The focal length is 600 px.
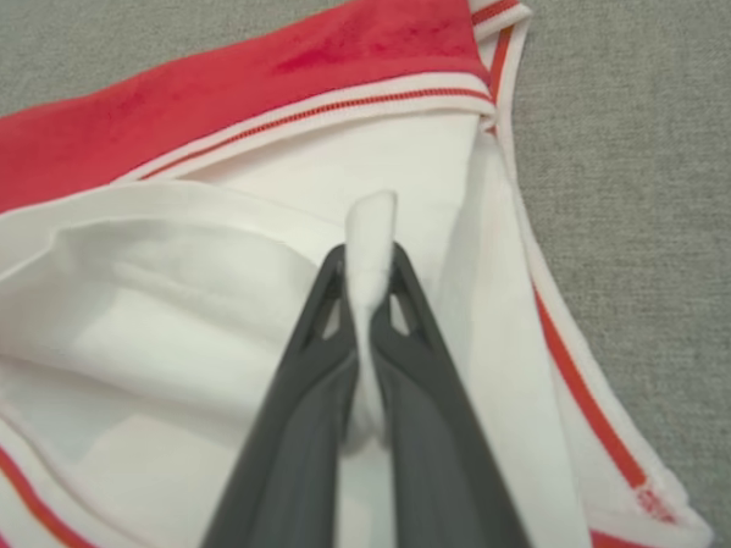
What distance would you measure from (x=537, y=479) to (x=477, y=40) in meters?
0.123

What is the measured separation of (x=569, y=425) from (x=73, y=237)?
0.369 ft

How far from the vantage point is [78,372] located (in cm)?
13.6

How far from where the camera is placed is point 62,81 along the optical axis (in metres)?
0.219

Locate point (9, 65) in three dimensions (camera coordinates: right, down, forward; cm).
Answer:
(-14.9, -8.7, 23.5)

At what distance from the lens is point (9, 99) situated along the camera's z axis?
22.3 cm

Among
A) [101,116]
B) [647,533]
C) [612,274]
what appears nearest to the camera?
[647,533]

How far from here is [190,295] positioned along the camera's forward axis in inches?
5.14

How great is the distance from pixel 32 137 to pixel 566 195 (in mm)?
163

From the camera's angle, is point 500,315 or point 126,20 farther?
point 126,20

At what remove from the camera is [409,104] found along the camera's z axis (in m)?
0.148

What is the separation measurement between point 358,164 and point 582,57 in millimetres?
74

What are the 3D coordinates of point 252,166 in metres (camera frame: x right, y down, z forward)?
(-0.030, -0.028, 0.156)

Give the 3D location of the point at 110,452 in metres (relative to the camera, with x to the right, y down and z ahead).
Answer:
(-0.055, 0.039, 0.132)

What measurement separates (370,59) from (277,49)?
0.032m

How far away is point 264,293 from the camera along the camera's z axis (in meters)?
0.129

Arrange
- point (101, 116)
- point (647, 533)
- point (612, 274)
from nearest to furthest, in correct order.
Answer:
1. point (647, 533)
2. point (612, 274)
3. point (101, 116)

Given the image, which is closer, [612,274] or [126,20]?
[612,274]

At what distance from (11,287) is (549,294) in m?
0.121

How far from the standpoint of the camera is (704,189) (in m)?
0.140

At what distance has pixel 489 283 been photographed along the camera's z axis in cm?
13.0

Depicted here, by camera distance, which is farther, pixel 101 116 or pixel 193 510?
pixel 101 116

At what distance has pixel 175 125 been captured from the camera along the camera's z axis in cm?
17.0
